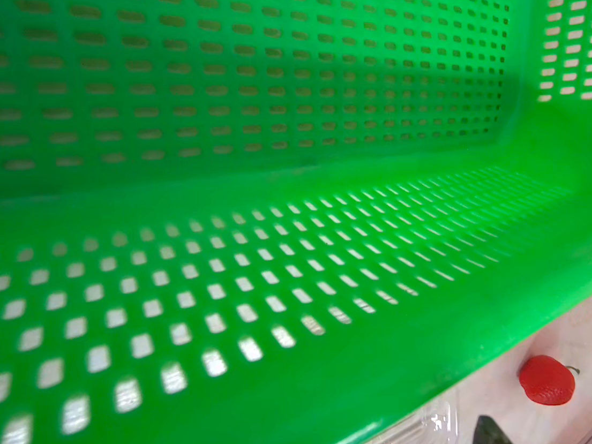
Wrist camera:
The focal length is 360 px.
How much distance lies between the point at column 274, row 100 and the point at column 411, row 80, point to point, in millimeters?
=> About 75 millimeters apart.
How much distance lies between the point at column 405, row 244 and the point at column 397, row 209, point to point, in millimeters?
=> About 26 millimeters apart.
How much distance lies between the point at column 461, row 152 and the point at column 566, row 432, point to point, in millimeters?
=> About 388 millimeters apart.
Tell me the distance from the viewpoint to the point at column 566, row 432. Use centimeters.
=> About 36.8 centimeters.
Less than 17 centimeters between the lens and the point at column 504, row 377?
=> No
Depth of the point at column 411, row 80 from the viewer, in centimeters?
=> It's 17.5 centimeters away.
